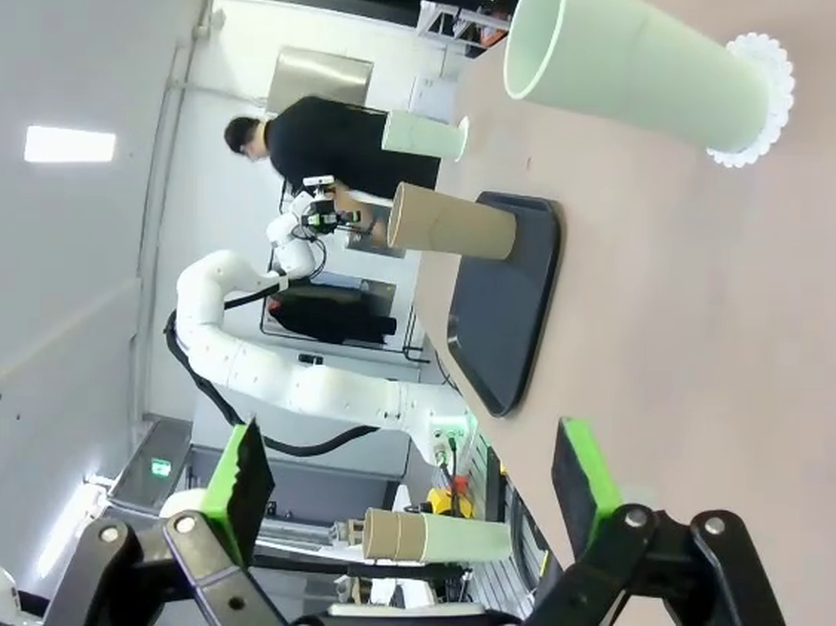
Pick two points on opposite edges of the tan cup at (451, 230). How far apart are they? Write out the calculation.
Actual span ≈ 6.6 cm
Opposite edges: (447, 250), (458, 200)
Span in pixels = √((458 − 447)² + (250 − 200)²) = 51 px
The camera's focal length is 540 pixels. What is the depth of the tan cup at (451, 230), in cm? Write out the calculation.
Distance = focal length × actual span / span in pixels = 540 × 6.6 / 51 = 69.9 cm
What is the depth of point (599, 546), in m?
0.084
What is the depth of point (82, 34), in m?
2.282
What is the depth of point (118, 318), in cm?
375.0
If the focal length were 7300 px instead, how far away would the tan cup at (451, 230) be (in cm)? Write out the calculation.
Distance = focal length × actual span / span in pixels = 7300 × 6.6 / 51 = 944.7 cm
